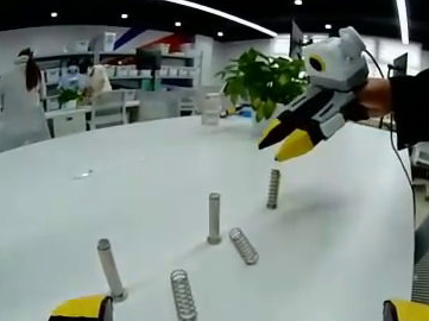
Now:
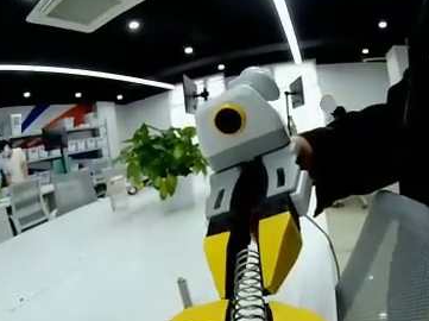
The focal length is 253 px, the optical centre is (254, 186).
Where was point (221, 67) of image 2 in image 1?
[328, 26]
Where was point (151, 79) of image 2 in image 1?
[255, 22]
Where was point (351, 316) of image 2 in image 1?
[427, 258]
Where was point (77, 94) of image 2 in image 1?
[177, 23]
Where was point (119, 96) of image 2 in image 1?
[219, 33]
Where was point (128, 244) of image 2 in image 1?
[215, 149]
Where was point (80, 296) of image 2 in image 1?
[156, 176]
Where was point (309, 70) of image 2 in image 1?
[414, 53]
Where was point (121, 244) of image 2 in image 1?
[208, 147]
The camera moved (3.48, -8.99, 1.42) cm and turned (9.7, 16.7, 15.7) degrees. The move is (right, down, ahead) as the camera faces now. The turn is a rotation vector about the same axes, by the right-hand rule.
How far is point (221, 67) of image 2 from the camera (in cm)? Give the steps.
Match in image 1: (328, 26)
Lens distortion: too large to triangulate
Depth by eye ≈ 550.1 cm
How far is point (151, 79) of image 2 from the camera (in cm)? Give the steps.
Match in image 1: (255, 22)
Lens distortion: too large to triangulate
Depth by eye ≈ 527.1 cm
